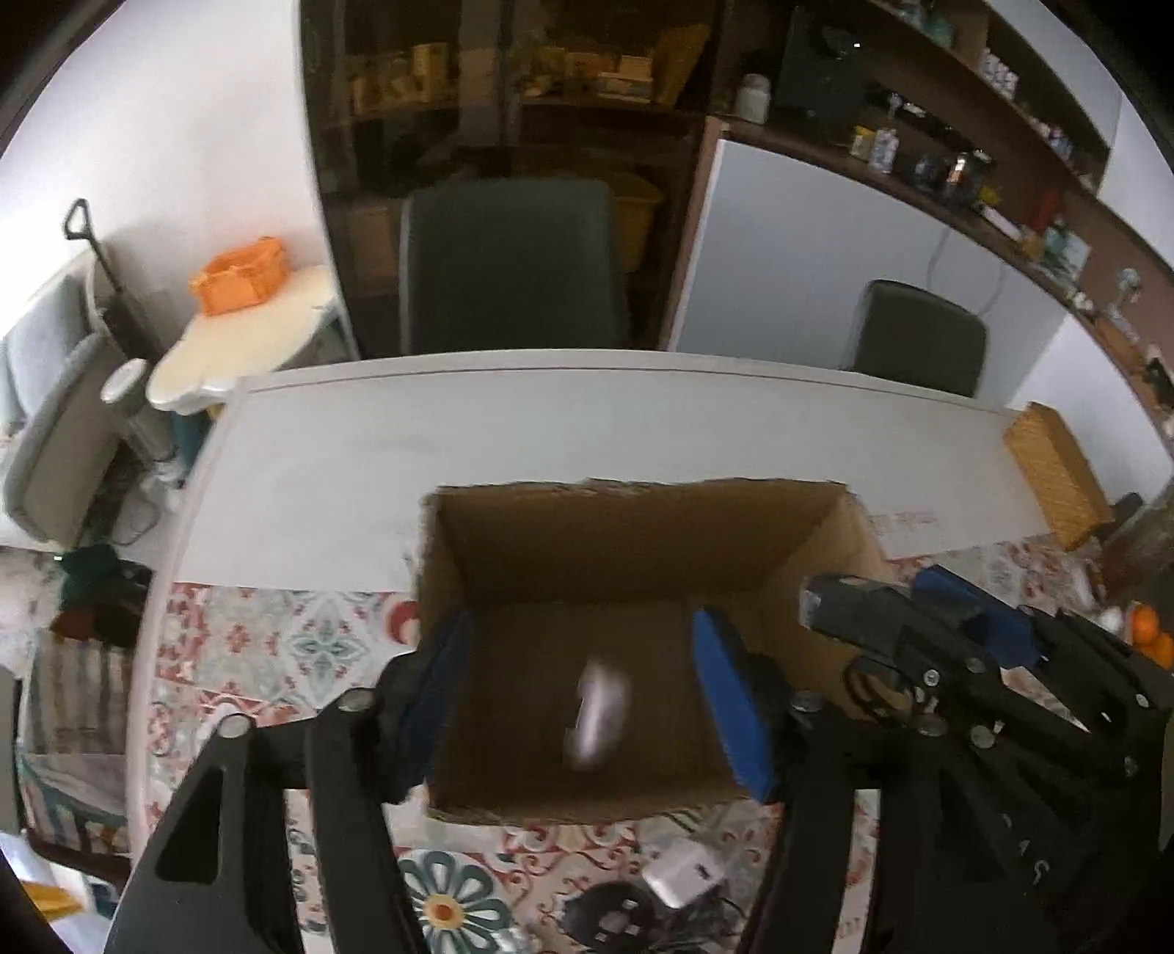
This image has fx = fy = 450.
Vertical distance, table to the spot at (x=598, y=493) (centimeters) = 15.1
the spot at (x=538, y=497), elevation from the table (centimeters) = 14.8
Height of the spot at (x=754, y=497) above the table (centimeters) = 14.6
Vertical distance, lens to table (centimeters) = 32.6
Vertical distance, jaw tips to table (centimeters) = 19.9
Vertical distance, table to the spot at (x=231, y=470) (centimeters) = 0.0
